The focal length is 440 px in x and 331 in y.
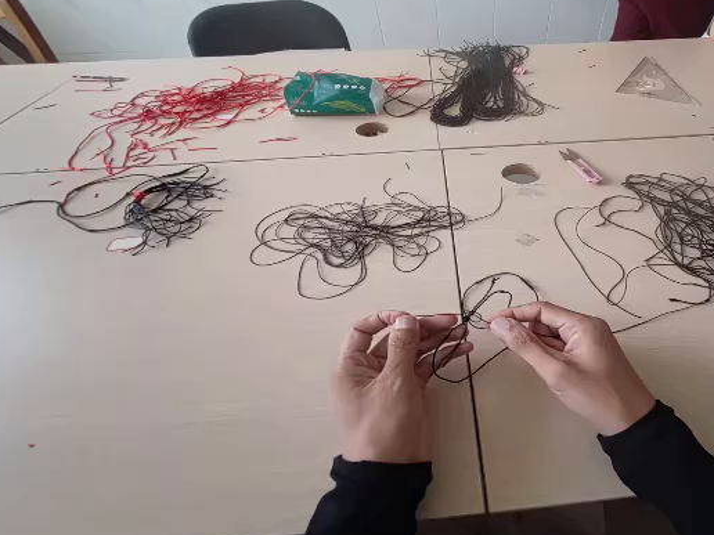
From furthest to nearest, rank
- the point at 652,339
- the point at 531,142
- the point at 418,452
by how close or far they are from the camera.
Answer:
the point at 531,142 → the point at 652,339 → the point at 418,452

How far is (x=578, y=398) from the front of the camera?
288 mm

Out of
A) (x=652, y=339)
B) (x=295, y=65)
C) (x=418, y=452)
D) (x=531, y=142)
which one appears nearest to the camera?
(x=418, y=452)

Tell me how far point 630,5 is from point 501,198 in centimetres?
144.0

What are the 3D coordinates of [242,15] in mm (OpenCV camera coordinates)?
(-344, -969, 1231)

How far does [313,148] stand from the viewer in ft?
2.130

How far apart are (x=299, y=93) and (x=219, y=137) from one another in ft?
0.504

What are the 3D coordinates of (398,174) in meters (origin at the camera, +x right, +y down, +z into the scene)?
(0.052, -0.162, 0.570)

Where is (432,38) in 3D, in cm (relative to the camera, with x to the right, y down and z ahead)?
(30.5, -134.9, 172.0)

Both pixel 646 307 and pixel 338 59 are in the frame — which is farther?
pixel 338 59

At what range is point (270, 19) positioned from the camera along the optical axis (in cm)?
123.0

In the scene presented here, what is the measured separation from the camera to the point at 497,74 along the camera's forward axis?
0.726 metres

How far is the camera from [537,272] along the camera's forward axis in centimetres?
42.0

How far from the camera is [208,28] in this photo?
128.0 cm

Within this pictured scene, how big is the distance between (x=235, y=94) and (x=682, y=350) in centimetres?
85.3

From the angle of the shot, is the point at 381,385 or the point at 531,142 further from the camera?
the point at 531,142

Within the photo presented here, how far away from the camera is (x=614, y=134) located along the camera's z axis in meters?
0.541

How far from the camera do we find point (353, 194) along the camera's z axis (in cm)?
55.5

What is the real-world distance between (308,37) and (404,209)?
44.33 inches

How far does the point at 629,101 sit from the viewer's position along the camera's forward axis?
0.593m

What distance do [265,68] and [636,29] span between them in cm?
133.0

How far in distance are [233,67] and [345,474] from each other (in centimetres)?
95.6
